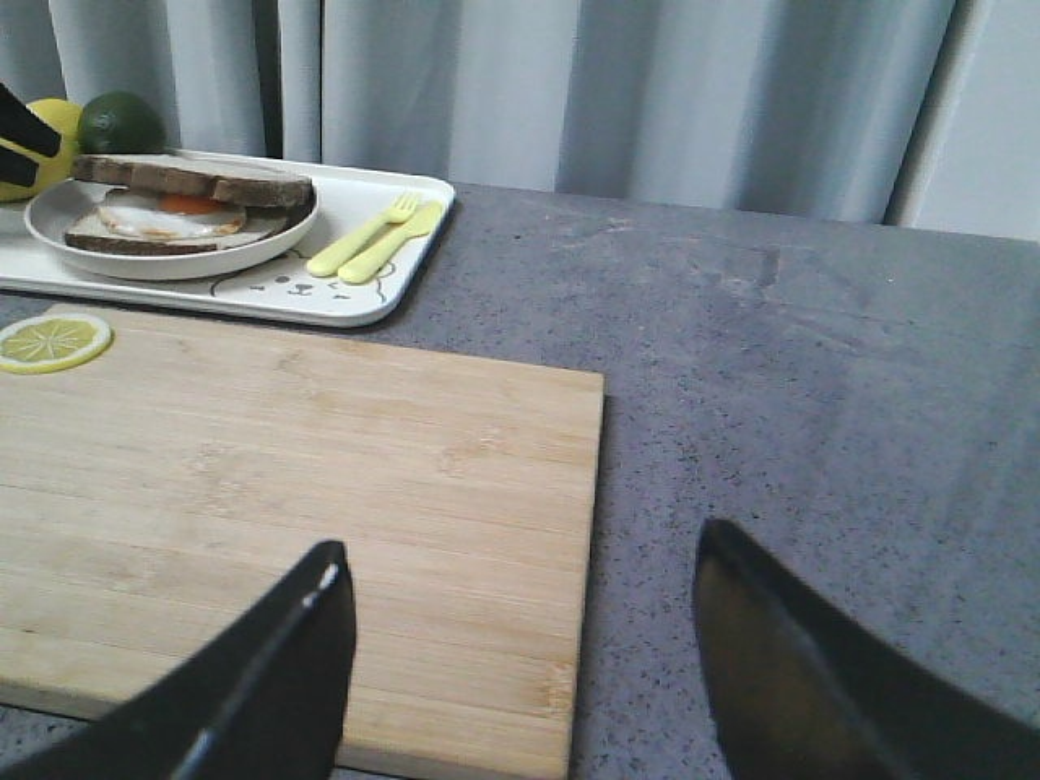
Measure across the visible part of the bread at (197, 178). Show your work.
Physical span ≈ 16.7 cm
Edge pixels: (74, 163), (311, 193)
Span in the image = √((311 − 74)² + (193 − 163)²) = 239 px
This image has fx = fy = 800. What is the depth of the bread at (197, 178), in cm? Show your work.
Depth = focal length × physical span / span in the image = 800 × 16.7 / 239 = 55.9 cm
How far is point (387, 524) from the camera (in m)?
0.335
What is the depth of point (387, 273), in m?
0.558
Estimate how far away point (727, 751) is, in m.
0.103
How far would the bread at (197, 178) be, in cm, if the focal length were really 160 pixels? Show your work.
Depth = focal length × physical span / span in the image = 160 × 16.7 / 239 = 11.2 cm
